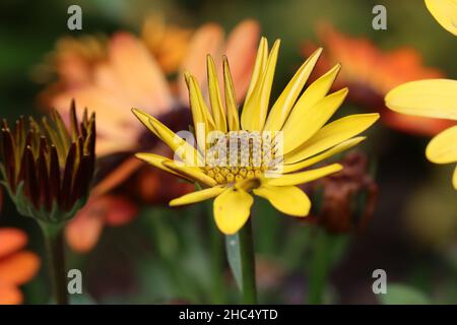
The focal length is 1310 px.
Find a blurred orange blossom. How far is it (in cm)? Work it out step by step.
Pixel: (143, 87)
Edge pixels: (66, 236), (204, 24)
Size in the image = sqrt((204 - 66)^2 + (236 - 24)^2) = 253 px
Physical size: about 6.8 cm
Distance from the camera = focal length * physical size / size in the image = 1310 * 6.8 / 253 = 35.2 cm
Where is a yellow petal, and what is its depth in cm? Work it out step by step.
Pixel: (332, 135)
Edge pixels: (284, 160), (376, 113)
Size in the image = sqrt((376 - 284)^2 + (160 - 113)^2) = 103 px
Physical size: about 2.0 cm
Distance from the camera = focal length * physical size / size in the image = 1310 * 2.0 / 103 = 25.4 cm
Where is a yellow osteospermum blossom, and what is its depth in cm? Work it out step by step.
Pixel: (259, 140)
Edge pixels: (166, 171), (377, 114)
Size in the image = sqrt((377 - 166)^2 + (171 - 114)^2) = 219 px
Physical size: about 4.4 cm
Distance from the camera = focal length * physical size / size in the image = 1310 * 4.4 / 219 = 26.3 cm
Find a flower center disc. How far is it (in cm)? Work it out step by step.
Pixel: (241, 155)
Edge pixels: (205, 164), (278, 146)
Size in the image = sqrt((278 - 205)^2 + (164 - 146)^2) = 75 px
Physical size: about 1.6 cm
Distance from the camera = focal length * physical size / size in the image = 1310 * 1.6 / 75 = 27.9 cm
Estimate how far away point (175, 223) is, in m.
0.350
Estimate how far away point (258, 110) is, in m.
0.269
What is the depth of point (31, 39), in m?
0.474
